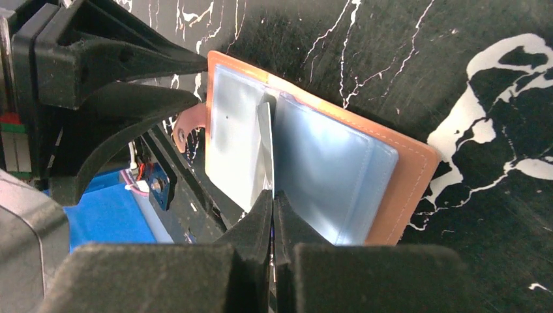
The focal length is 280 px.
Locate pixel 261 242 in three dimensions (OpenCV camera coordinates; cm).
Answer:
(-0.4, 2.3, 7.9)

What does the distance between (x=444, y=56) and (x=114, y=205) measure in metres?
0.49

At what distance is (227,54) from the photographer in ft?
0.62

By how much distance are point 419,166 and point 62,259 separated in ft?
0.43

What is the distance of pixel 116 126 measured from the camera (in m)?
0.16

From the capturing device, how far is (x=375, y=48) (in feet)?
0.39

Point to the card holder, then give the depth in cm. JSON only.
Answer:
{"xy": [340, 169], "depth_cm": 14.0}

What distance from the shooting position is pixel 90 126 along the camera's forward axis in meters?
0.15

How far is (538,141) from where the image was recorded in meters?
0.09

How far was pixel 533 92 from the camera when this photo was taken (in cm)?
8.6

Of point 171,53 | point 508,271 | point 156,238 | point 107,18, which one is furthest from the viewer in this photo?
point 156,238

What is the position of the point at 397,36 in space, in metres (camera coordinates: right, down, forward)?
(0.047, -0.048, 0.110)

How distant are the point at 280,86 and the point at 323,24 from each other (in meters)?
0.04

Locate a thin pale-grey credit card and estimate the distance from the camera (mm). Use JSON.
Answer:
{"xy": [265, 147], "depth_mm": 174}

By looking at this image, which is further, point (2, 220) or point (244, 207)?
point (244, 207)

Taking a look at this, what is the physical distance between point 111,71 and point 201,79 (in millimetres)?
94

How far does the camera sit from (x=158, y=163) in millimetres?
332

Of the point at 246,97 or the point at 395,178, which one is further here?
the point at 246,97

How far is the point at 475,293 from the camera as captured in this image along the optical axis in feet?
0.10
